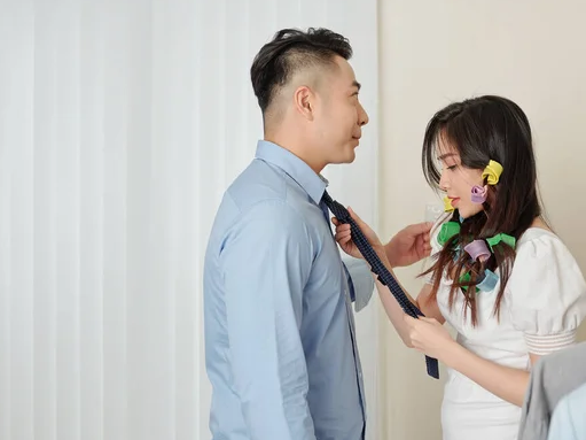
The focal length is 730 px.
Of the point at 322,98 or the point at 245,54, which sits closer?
the point at 322,98

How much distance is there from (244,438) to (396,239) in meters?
0.87

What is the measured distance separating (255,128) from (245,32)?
330 mm

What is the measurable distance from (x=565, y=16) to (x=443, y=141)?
3.37 feet

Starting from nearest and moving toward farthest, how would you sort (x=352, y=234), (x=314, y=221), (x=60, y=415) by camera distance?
(x=314, y=221), (x=352, y=234), (x=60, y=415)

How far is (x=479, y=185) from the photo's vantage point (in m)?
1.69

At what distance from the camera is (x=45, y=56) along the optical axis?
242 cm

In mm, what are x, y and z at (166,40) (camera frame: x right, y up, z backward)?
(-431, 612, -2497)

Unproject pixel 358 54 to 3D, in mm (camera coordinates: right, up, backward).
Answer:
(233, 590, -2612)

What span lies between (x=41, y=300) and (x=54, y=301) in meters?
0.04

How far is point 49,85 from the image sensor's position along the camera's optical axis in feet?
7.95

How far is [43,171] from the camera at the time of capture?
2.43m

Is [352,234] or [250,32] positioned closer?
[352,234]

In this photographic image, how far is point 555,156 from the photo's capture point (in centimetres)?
247

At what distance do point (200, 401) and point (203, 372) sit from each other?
0.10 meters

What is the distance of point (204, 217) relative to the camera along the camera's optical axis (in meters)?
2.52

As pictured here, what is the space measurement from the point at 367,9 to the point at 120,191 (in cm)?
108

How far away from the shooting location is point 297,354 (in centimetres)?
138

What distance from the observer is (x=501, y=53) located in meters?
2.56

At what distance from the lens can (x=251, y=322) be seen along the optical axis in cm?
139

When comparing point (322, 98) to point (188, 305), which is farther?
point (188, 305)

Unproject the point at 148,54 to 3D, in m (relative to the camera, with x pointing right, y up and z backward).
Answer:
(-0.49, 0.56, -2.48)

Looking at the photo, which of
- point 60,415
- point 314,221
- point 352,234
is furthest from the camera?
point 60,415
